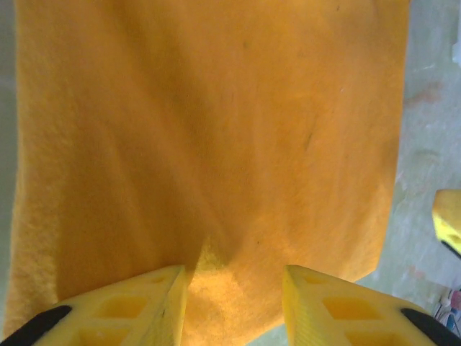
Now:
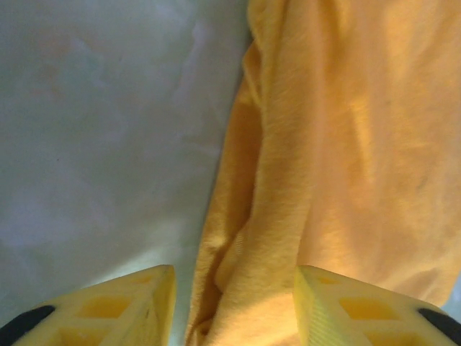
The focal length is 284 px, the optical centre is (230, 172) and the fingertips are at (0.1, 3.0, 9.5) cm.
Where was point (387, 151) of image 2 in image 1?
[256, 105]
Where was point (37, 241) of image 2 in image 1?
out of view
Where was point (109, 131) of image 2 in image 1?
out of view
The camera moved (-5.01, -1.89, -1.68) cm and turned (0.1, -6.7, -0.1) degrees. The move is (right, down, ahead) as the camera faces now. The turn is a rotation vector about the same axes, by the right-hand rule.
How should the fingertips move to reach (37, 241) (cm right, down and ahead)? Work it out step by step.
In image 1: out of view, so can't triangulate
Depth by eye ≈ 8.6 cm
Right of the camera = (x - centre x) * depth / focal length = (37 - 230) * 8.6 / 284 = -5.8 cm
Down from the camera = (y - centre y) * depth / focal length = (241 - 172) * 8.6 / 284 = 2.1 cm
Offset = (right, down, depth) - fingertips = (-5.8, 2.1, 8.6) - (0.1, 3.0, 9.5) = (-5.9, -0.9, -0.9) cm
Between the fingers? no
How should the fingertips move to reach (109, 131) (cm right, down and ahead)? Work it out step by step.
In image 1: out of view, so can't triangulate
Depth by eye ≈ 9.3 cm
Right of the camera = (x - centre x) * depth / focal length = (109 - 230) * 9.3 / 284 = -4.0 cm
Down from the camera = (y - centre y) * depth / focal length = (131 - 172) * 9.3 / 284 = -1.3 cm
Offset = (right, down, depth) - fingertips = (-4.0, -1.3, 9.3) - (0.1, 3.0, 9.5) = (-4.1, -4.3, -0.2) cm
Between the fingers? no
